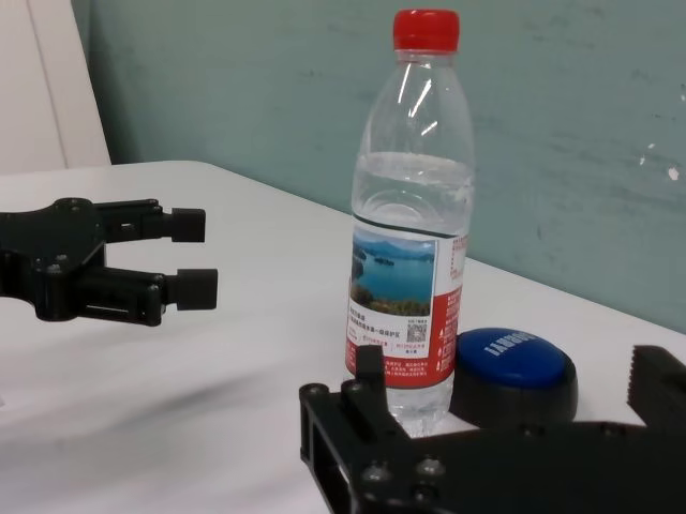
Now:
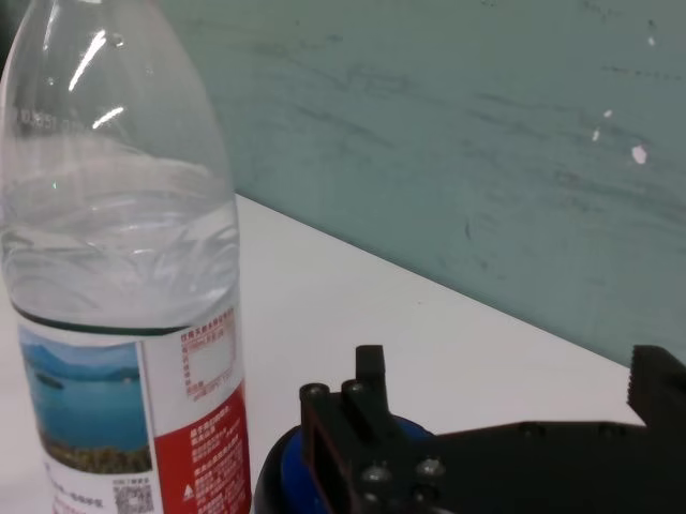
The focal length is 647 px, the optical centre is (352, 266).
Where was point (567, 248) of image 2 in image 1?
[618, 242]
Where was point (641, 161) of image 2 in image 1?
[675, 178]
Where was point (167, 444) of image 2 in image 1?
[438, 301]
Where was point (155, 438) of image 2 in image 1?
[434, 297]
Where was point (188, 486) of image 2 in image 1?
[442, 330]
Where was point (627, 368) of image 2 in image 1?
[663, 325]
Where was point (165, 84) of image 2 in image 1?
[457, 109]
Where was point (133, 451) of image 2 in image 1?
[423, 303]
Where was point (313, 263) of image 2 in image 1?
hidden
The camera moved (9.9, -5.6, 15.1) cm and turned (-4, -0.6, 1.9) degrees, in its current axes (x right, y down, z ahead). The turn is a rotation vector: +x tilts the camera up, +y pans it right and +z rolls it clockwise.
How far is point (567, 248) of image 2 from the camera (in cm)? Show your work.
Same point in image 1: (618, 242)
Lens distortion: small
With the camera's turn undone = (618, 242) rotated by (4, 0.6, -1.9) degrees = (626, 187)
Parallax in y = 187 - 248 = -61 px
Pixels from centre = 187 - 266 = -79 px
Depth = (focal length * move down - pixels from centre * move ahead) / parallax = (647 * (-5.6) - (-79) * 15.1) / (-61) = (-3623.2 - (-1192.9)) / (-61) = -2430.3 / (-61) = 39.8 cm
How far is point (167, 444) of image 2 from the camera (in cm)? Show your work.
Same point in image 1: (438, 301)
Lens distortion: small
With the camera's turn undone = (438, 301) rotated by (4, 0.6, -1.9) degrees = (445, 253)
Parallax in x = 445 - 167 = 278 px
Pixels from centre = 445 - 352 = 93 px
Depth = (focal length * move right - pixels from centre * move ahead) / parallax = (647 * 9.9 - 93 * 15.1) / 278 = (6405.3 - 1404.3) / 278 = 5001 / 278 = 18.0 cm
